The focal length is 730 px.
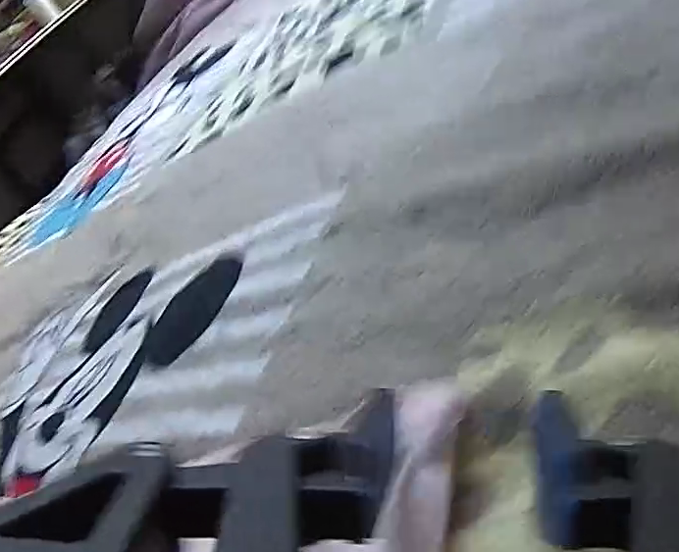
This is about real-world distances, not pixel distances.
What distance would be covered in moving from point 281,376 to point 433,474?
8.8 cm

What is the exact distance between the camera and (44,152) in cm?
204.0

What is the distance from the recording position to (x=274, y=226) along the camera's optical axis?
338 millimetres

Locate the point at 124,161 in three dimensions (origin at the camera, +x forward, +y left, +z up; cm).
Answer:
(72.4, 22.3, 11.3)

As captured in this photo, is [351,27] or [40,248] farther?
[40,248]

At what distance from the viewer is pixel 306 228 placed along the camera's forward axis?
31.5 centimetres

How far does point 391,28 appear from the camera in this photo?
0.49 metres

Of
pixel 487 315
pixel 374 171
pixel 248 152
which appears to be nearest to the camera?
pixel 487 315

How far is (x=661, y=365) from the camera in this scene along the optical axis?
15.3 cm

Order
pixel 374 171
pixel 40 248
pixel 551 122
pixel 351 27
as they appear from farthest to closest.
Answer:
pixel 40 248
pixel 351 27
pixel 374 171
pixel 551 122

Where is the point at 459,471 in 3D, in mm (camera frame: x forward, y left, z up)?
(168, -27, -46)

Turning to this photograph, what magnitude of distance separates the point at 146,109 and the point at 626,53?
0.74 meters

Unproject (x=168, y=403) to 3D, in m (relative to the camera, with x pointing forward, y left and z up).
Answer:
(0.272, 0.066, -0.048)

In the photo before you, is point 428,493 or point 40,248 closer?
point 428,493

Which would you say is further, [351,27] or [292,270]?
[351,27]

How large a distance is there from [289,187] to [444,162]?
0.11 meters

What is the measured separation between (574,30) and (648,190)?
14.2 cm

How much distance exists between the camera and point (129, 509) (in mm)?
79

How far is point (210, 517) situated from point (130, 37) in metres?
1.95

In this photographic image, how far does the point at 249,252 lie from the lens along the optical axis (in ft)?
1.10

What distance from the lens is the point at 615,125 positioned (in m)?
0.23

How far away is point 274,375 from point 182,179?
311 mm

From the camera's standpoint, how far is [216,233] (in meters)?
0.39
